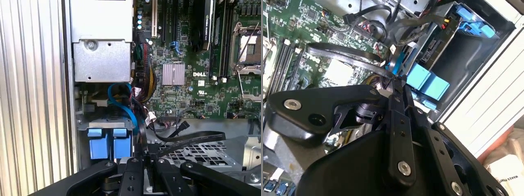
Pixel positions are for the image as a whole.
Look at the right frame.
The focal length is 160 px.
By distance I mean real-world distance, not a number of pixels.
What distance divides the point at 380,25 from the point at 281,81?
21.9cm

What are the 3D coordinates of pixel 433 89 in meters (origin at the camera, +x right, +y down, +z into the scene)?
(0.051, -0.010, 0.201)

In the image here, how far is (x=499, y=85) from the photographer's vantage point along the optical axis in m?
0.373

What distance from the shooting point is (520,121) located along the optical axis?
0.714 m

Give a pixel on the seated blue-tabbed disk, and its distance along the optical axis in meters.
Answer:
[430,83], 0.200 meters

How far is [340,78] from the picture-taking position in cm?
32.1

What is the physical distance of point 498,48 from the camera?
6.79 inches

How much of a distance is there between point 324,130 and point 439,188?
0.172 feet

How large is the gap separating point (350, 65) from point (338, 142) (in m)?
0.191

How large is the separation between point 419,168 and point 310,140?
4.9 centimetres

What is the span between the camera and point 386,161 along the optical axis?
0.066 meters

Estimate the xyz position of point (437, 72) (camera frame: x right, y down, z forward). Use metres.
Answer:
(0.078, -0.045, 0.287)

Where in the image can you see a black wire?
(344, 49)

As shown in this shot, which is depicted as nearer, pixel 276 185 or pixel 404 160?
pixel 404 160

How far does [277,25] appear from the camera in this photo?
0.924 ft

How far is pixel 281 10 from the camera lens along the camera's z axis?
27.3 centimetres

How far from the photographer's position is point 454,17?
0.567 feet

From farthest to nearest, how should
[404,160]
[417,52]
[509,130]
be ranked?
[509,130] → [417,52] → [404,160]

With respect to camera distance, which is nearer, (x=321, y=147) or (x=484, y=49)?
(x=321, y=147)
